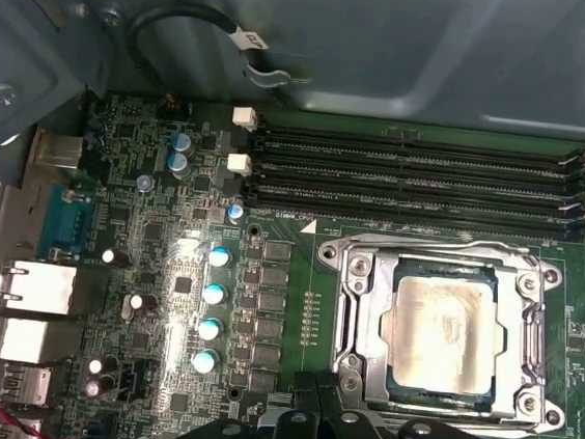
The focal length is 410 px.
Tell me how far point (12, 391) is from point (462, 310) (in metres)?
0.171

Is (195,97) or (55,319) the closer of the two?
(55,319)

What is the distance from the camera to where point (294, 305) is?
0.168 m

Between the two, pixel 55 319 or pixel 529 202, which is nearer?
pixel 55 319

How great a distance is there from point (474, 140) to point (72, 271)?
17.1 cm

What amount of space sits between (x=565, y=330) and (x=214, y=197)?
6.18 inches

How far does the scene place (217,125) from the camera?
0.605ft

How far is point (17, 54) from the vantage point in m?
0.109

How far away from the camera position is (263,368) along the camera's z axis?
0.531 ft

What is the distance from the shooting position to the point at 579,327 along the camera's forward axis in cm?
16.9

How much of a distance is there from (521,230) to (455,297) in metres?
0.043

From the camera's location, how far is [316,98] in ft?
0.602

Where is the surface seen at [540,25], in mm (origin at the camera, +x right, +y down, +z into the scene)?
(74, -58, 124)

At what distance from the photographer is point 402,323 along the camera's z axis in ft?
0.527

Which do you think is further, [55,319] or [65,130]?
[65,130]

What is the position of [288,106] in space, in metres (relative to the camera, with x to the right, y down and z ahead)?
(-0.002, -0.051, 0.186)

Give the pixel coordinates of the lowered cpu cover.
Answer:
(353,325)

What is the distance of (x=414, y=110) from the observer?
180mm
